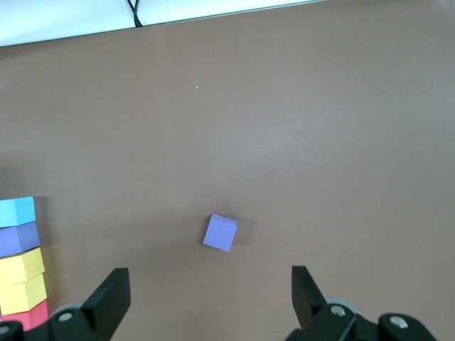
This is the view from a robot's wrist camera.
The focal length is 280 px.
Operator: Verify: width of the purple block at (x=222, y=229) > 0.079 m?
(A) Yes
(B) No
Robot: (B) No
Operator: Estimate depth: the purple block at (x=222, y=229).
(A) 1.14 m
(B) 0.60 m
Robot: (B) 0.60 m
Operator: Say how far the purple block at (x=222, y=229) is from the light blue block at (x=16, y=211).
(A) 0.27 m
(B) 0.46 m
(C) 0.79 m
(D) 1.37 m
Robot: (B) 0.46 m
